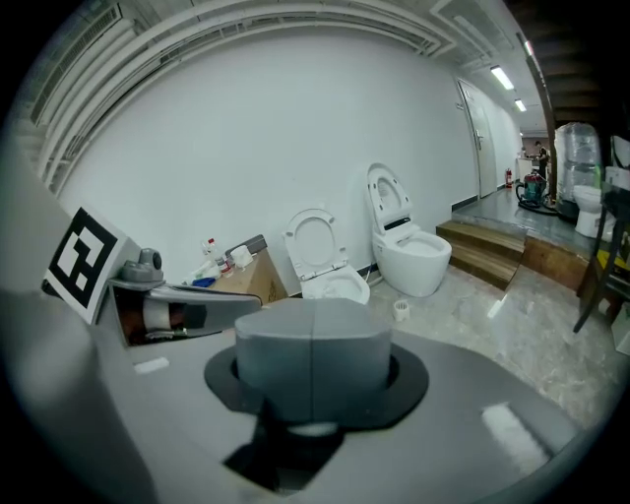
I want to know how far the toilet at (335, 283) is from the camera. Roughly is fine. roughly 964 millimeters
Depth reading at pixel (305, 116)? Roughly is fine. roughly 907 millimeters
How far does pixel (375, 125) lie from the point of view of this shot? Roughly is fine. roughly 1040 millimeters
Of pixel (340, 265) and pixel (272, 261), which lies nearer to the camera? pixel (340, 265)
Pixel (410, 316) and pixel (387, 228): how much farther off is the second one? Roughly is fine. roughly 211 millimeters
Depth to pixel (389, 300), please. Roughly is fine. roughly 1063 millimeters
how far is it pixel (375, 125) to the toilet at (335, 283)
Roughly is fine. roughly 1385 millimeters
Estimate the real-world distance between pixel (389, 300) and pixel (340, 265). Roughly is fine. roughly 523 millimeters
